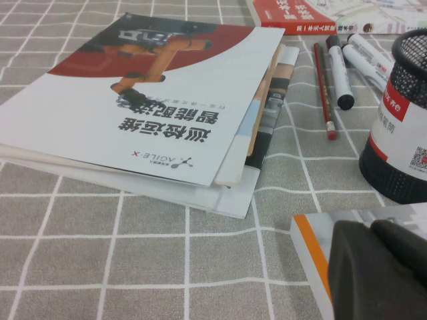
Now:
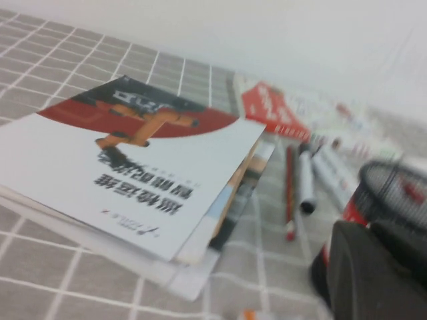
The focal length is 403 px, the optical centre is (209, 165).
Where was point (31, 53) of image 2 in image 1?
[30, 14]
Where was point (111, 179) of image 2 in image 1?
[134, 121]
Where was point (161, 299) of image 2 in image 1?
[210, 223]
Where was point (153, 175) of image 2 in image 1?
[175, 108]
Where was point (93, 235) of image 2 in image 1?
[131, 178]
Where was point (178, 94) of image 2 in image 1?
[186, 19]
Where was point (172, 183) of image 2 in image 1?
[196, 111]
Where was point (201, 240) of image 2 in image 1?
[237, 160]
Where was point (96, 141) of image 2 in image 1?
[111, 87]
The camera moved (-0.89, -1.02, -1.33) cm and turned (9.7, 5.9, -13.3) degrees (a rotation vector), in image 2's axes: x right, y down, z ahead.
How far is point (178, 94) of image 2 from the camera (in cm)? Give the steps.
Same point in image 1: (186, 19)
Lens distortion: small
Corrected for the turn = (186, 19) rotated by (-9.7, -5.9, 13.3) degrees = (172, 85)
Disparity in y = 85 - 94 = -9 px, too small to triangulate
Depth: about 59.4 cm
